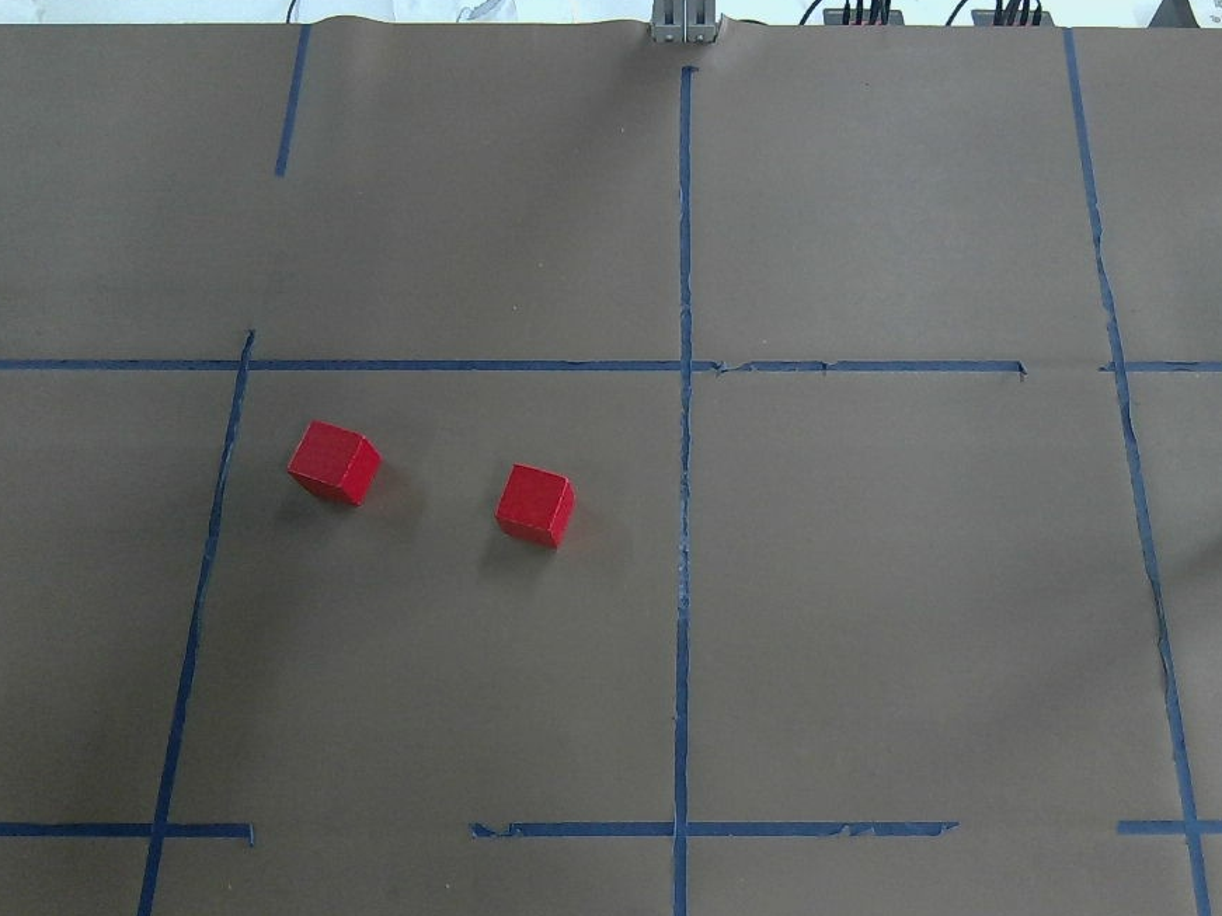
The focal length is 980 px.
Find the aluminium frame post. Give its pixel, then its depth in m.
(683, 10), 0.993 m
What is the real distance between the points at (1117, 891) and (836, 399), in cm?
45.4
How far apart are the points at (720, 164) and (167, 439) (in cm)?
57.4
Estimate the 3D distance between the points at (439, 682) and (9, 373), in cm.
50.1
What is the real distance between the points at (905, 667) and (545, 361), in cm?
41.7
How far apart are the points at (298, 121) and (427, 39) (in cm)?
16.1
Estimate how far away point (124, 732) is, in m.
0.775
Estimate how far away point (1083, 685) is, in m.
0.797
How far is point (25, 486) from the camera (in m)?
0.852
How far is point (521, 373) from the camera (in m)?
0.894
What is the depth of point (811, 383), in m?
0.892
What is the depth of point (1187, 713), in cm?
78.9
